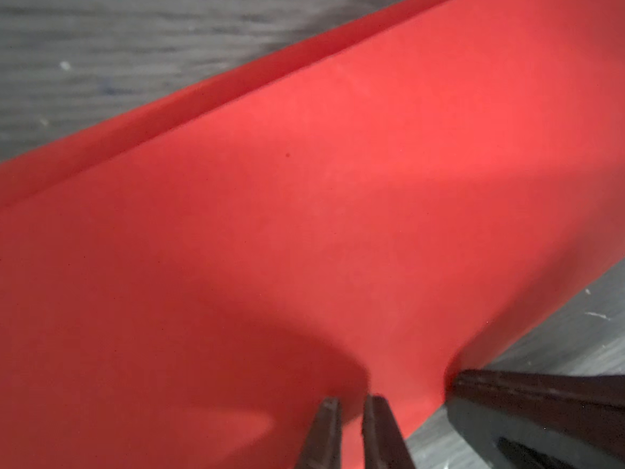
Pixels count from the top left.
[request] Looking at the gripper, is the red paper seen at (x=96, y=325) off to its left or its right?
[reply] left
